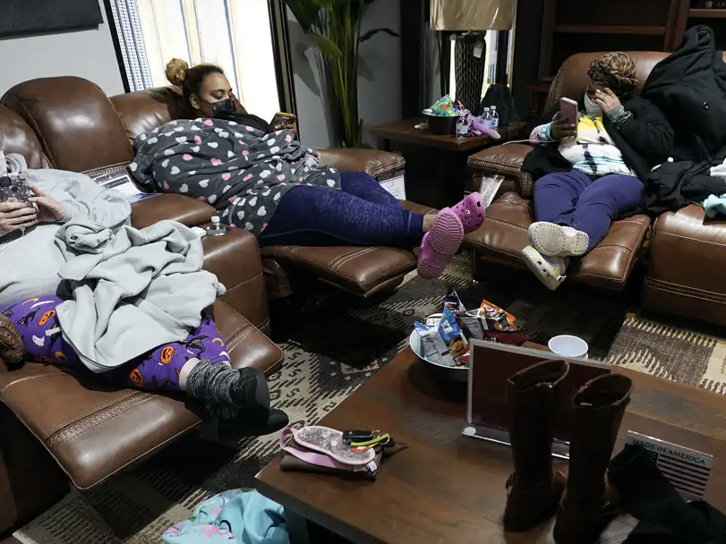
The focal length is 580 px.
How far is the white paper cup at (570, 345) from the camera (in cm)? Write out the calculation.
Endpoints: (547, 344), (588, 348)
Physical size ≈ 9.5 cm
Size in the image = √((588 - 547)² + (348 - 344)²) = 41 px
Distance = focal length × physical size / size in the image = 580 × 9.5 / 41 = 134.4 cm
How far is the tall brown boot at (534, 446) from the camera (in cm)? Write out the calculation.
Endpoints: (537, 363), (531, 529)
Physical size ≈ 26.5 cm
Size in the image = √((537 - 531)² + (529 - 363)²) = 166 px
Distance = focal length × physical size / size in the image = 580 × 26.5 / 166 = 92.6 cm
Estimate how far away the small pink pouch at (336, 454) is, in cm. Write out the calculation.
Endpoints: (279, 444), (381, 454)
Physical size ≈ 20.1 cm
Size in the image = √((381 - 279)² + (454 - 444)²) = 102 px
Distance = focal length × physical size / size in the image = 580 × 20.1 / 102 = 114.3 cm
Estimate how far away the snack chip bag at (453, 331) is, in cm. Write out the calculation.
Endpoints: (443, 311), (466, 362)
Physical size ≈ 13.5 cm
Size in the image = √((466 - 443)² + (362 - 311)²) = 56 px
Distance = focal length × physical size / size in the image = 580 × 13.5 / 56 = 139.8 cm
